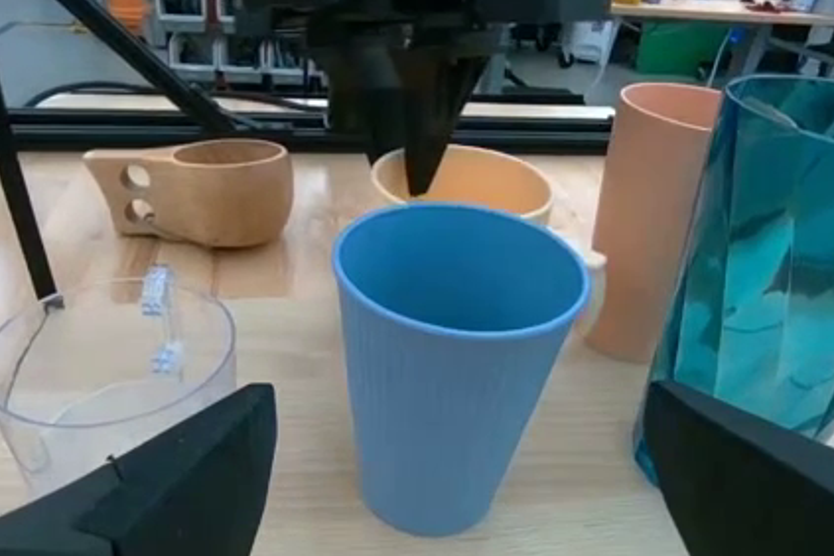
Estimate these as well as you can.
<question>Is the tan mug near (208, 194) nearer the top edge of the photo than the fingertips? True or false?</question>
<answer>True</answer>
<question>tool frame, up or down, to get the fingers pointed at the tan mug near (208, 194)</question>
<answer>Down</answer>
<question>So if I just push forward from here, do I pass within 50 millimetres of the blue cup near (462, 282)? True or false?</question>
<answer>True</answer>
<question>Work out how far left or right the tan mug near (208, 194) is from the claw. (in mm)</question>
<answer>Left by 148 millimetres</answer>
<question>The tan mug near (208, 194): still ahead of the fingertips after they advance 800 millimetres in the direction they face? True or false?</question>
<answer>False</answer>
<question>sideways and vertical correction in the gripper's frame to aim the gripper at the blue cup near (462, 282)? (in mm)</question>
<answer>Right by 14 millimetres, then down by 26 millimetres</answer>
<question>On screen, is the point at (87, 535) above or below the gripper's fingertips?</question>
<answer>Below</answer>
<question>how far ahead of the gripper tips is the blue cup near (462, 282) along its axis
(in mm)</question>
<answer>139 millimetres</answer>
